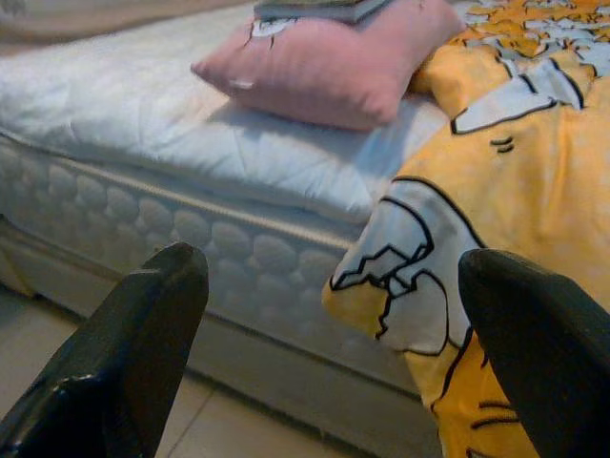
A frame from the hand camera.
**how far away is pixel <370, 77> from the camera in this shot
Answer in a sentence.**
The estimated depth of pixel <370, 77> from the camera is 16.0 inches.

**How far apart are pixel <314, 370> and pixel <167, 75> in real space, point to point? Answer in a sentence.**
The real-world distance between pixel <314, 370> and pixel <167, 75> is approximately 21.8 inches.

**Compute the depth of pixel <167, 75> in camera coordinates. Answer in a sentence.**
From the viewpoint of this photo, pixel <167, 75> is 27.0 inches away.

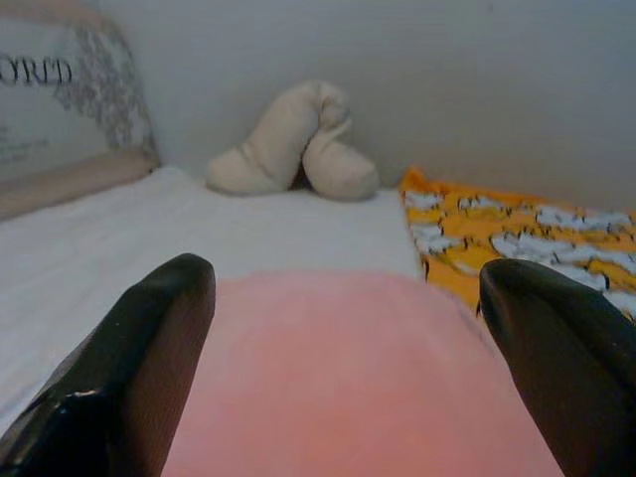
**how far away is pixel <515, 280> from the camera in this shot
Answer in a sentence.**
The estimated depth of pixel <515, 280> from the camera is 3.5 inches.

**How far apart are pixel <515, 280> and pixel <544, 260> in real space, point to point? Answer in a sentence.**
The real-world distance between pixel <515, 280> and pixel <544, 260> is approximately 28.1 inches.

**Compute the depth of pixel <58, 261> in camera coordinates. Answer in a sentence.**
From the viewpoint of this photo, pixel <58, 261> is 25.4 inches away.

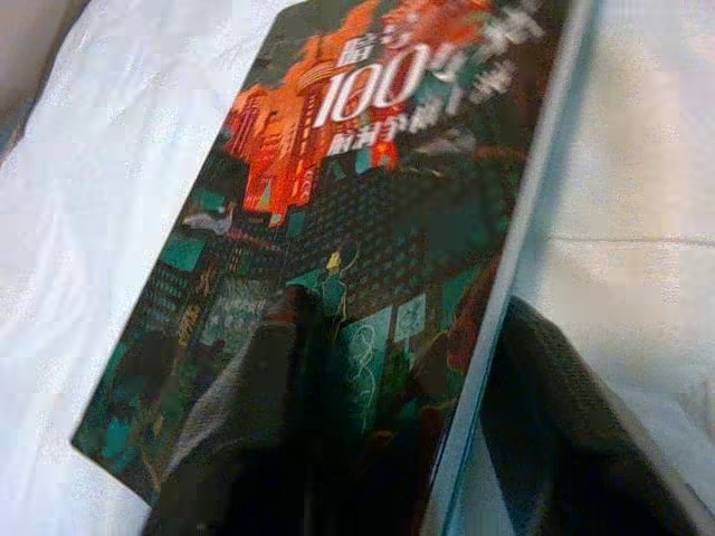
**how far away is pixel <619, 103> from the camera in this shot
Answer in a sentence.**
The estimated depth of pixel <619, 103> from the camera is 4.8 inches.

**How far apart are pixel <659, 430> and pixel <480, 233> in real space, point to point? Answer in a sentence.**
The real-world distance between pixel <659, 430> and pixel <480, 233> is approximately 2.1 inches.

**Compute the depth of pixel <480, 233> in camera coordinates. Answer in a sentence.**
From the viewpoint of this photo, pixel <480, 233> is 3.8 inches away.

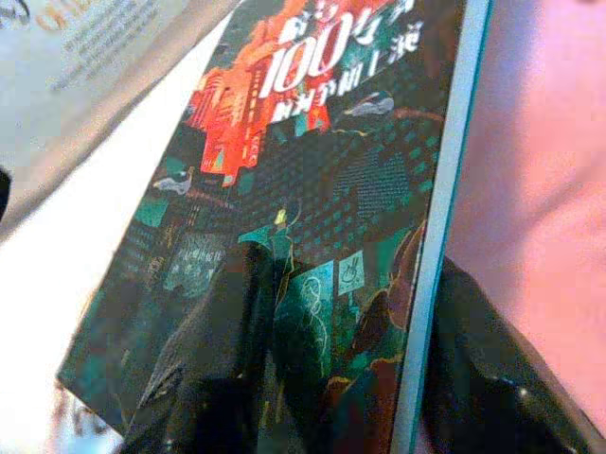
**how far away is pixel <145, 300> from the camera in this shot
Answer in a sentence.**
The estimated depth of pixel <145, 300> from the camera is 5.6 inches.

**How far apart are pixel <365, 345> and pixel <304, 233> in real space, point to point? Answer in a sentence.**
The real-world distance between pixel <365, 345> and pixel <304, 233> is approximately 1.6 inches.

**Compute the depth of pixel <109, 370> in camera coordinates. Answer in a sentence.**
From the viewpoint of this photo, pixel <109, 370> is 5.4 inches away.

